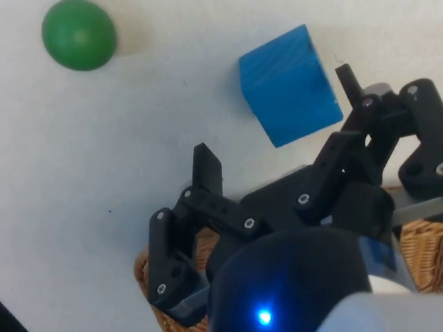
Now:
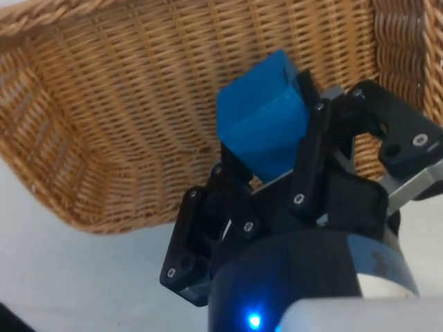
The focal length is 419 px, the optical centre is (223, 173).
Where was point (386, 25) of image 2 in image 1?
out of view
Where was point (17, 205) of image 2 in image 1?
[119, 313]
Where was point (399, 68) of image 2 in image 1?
out of view
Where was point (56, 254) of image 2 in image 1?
out of view
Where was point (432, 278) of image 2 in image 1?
out of view
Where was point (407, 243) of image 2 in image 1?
out of view
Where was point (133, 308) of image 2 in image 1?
out of view
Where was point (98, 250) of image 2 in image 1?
out of view
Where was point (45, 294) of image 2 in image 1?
out of view
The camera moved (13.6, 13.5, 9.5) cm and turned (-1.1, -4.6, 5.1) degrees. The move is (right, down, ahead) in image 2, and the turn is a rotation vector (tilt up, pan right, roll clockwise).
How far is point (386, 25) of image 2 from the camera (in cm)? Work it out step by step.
Match in image 1: out of view, so can't triangulate
Depth by eye ≈ 27.2 cm
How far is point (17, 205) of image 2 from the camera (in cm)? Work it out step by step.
Match in image 1: (119, 313)
Lens distortion: small
Corrected for the turn = (119, 313) rotated by (1.1, 4.6, -5.1) degrees = (167, 309)
Parallax in x = 167 - 17 = 150 px
Pixels from centre = 167 - 223 = -56 px
Depth = (focal length · move right - pixels from centre · move ahead) / parallax = (419 · 13.6 - (-56) · 9.5) / 150 = (5698.4 - (-532)) / 150 = 6230.4 / 150 = 41.5 cm
